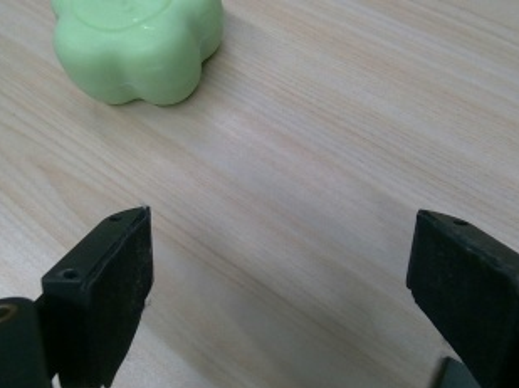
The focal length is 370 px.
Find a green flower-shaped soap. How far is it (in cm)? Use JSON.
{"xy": [135, 46], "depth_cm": 12.4}
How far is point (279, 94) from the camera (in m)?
0.156
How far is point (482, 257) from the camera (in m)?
0.070
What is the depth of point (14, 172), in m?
0.151
